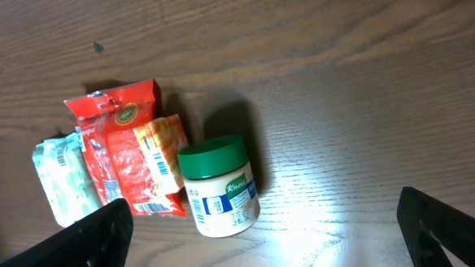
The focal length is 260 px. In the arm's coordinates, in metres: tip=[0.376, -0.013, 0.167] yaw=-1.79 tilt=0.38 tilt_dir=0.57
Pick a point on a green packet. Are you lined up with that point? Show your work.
Green packet: at (58, 160)
Spot straight below the gripper: (307, 126)
Error right in the image ≈ -0.311 m
Error up in the image ≈ -0.059 m
Image right, in the arm's axes = (cos(yaw), sin(yaw)) = (cos(-1.79), sin(-1.79)) = (-0.217, -0.976)
Image up, in the arm's axes = (-sin(yaw), cos(yaw)) = (0.976, -0.217)
Move = error right × image right + error up × image up = -0.311 × (-0.217, -0.976) + (-0.059) × (0.976, -0.217) = (0.010, 0.316) m
Goal = tip + move = (0.376, -0.013) + (0.010, 0.316) = (0.386, 0.303) m
Distance to move = √(0.010² + 0.316²) = 0.316 m
Lined up (within 0.02 m)? 0.316 ≥ 0.02, so no
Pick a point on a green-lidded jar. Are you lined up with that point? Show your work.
Green-lidded jar: at (214, 161)
Spot straight below the gripper: (307, 126)
Error right in the image ≈ -0.074 m
Error up in the image ≈ -0.025 m
Image right, in the arm's axes = (cos(yaw), sin(yaw)) = (cos(-1.79), sin(-1.79)) = (-0.217, -0.976)
Image up, in the arm's axes = (-sin(yaw), cos(yaw)) = (0.976, -0.217)
Move = error right × image right + error up × image up = -0.074 × (-0.217, -0.976) + (-0.025) × (0.976, -0.217) = (-0.008, 0.078) m
Goal = tip + move = (0.376, -0.013) + (-0.008, 0.078) = (0.368, 0.065) m
Distance to move = √((-0.008)² + 0.078²) = 0.078 m
Lined up (within 0.02 m)? 0.078 ≥ 0.02, so no
